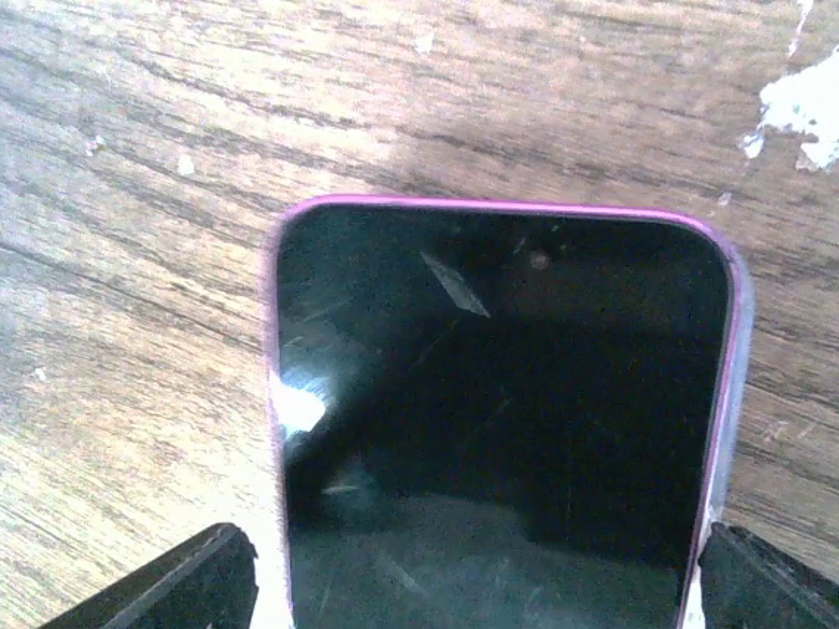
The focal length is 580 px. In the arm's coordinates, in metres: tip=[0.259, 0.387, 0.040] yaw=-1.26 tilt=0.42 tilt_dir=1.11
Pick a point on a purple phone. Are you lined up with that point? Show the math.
Purple phone: at (508, 382)
Going straight down, the gripper lands at: (485, 548)
Gap right in the picture ≈ 0.003 m
Gap up in the picture ≈ 0.029 m
Picture right, in the arm's axes = (cos(yaw), sin(yaw)) = (cos(-1.26), sin(-1.26)) = (0.306, -0.952)
Picture up, in the arm's axes = (-sin(yaw), cos(yaw)) = (0.952, 0.306)
Move = gap right × picture right + gap up × picture up = 0.003 × (0.306, -0.952) + 0.029 × (0.952, 0.306) = (0.029, 0.006) m
Target = tip + move = (0.259, 0.387) + (0.029, 0.006) = (0.288, 0.393) m
Length of the move = √(0.029² + 0.006²) = 0.030 m
Lined up (within 0.02 m)? 0.030 ≥ 0.02, so no
